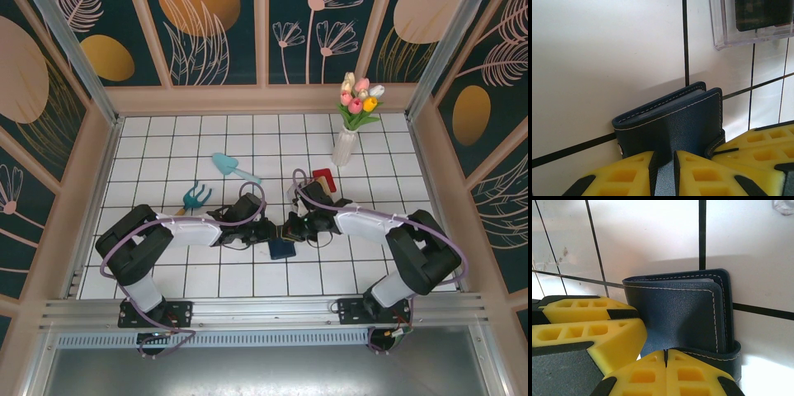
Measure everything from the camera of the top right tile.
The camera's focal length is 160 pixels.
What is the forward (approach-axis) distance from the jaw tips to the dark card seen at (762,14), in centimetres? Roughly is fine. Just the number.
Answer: 6
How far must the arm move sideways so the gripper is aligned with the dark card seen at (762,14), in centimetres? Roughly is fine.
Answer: right 7
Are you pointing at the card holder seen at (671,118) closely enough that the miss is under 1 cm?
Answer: No
